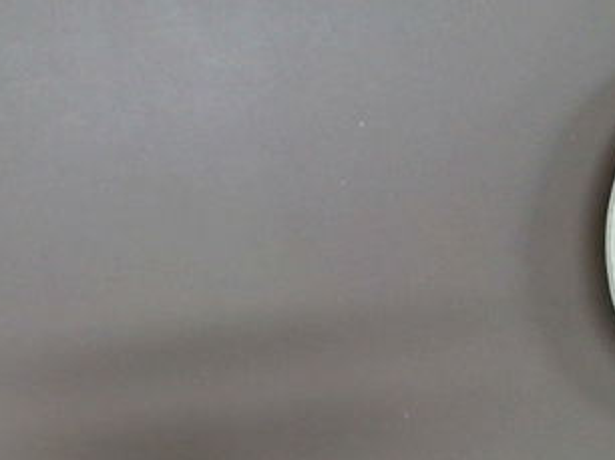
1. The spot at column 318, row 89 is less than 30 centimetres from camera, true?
No
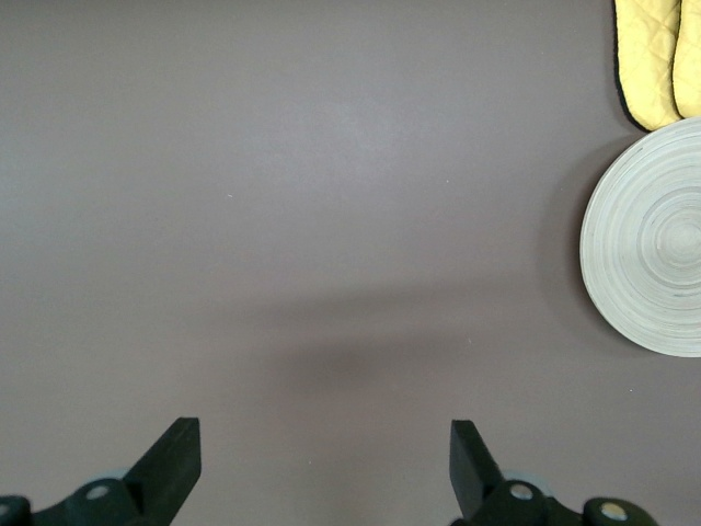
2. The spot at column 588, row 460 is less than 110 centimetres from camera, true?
Yes
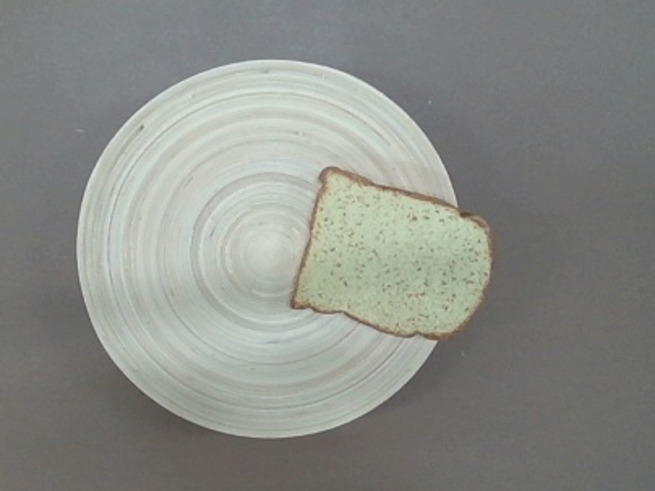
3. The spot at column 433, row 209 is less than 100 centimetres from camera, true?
Yes
